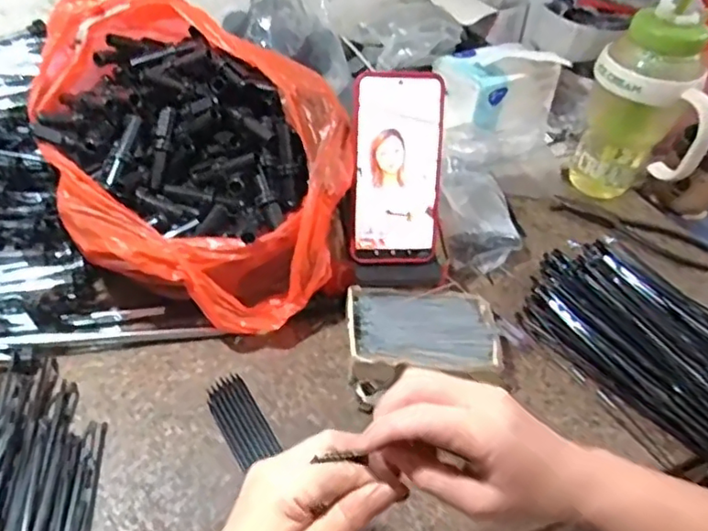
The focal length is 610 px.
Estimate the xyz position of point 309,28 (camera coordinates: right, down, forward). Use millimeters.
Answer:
(-56, -284, 720)

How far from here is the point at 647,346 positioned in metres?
0.563

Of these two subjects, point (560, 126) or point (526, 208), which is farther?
point (560, 126)

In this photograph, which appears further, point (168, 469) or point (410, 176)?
point (410, 176)

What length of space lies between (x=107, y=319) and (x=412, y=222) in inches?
11.37

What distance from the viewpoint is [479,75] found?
74.8 centimetres

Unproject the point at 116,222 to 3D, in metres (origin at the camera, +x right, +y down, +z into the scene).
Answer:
(-0.194, -0.035, 0.481)

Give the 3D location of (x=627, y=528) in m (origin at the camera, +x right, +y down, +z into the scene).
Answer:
(0.138, 0.134, 0.322)

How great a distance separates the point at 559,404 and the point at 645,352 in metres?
0.093

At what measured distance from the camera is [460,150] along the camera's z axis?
2.318 ft

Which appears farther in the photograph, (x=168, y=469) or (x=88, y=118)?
(x=88, y=118)

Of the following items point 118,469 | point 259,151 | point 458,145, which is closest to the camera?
point 118,469

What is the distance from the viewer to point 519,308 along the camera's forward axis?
61.2cm

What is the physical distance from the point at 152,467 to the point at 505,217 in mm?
435

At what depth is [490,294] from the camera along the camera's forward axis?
0.633 m

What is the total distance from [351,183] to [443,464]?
26.4cm

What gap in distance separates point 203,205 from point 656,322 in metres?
0.427

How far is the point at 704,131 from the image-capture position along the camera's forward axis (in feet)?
2.179

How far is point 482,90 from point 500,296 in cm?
27.4

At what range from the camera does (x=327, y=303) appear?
0.579m

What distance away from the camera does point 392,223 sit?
0.546 m

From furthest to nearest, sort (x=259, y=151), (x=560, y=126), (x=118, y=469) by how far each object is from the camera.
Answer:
1. (x=560, y=126)
2. (x=259, y=151)
3. (x=118, y=469)

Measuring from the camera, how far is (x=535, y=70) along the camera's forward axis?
0.772m
